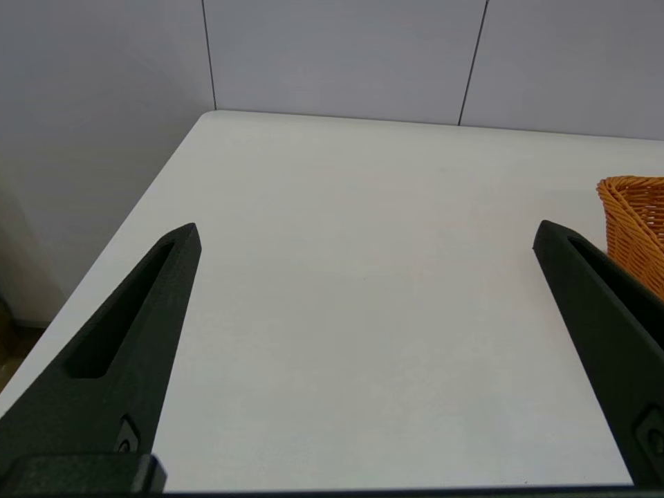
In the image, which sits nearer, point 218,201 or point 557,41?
point 218,201

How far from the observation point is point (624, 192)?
1.357ft

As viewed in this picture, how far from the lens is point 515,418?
0.993ft

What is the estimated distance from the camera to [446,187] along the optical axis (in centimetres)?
53.2

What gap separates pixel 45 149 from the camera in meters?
0.739

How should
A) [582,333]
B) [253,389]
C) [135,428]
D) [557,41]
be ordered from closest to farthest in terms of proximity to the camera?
[135,428] → [582,333] → [253,389] → [557,41]

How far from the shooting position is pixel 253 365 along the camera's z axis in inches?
12.69

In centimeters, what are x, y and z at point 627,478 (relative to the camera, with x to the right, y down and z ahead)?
(18.6, 14.5, 27.3)

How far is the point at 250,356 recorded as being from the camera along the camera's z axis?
32.9cm

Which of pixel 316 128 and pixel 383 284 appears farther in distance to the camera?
pixel 316 128

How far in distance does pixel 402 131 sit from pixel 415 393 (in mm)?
431

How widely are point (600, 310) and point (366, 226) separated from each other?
37.1 cm

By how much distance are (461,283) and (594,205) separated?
24.7 cm

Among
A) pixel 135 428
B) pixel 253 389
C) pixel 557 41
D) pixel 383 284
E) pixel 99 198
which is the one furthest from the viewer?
pixel 99 198

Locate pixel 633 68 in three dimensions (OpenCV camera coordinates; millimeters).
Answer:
(419, -252, 609)

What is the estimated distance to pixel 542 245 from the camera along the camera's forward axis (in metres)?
0.119

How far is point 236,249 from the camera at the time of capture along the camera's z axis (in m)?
0.420

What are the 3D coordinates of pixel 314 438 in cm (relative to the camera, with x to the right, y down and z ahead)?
(-1.1, 12.1, 28.3)

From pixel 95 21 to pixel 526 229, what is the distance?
610 mm

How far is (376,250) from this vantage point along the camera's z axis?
1.419ft

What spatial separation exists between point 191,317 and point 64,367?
289mm

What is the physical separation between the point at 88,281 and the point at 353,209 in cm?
25.9

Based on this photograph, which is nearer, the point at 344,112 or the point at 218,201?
the point at 218,201
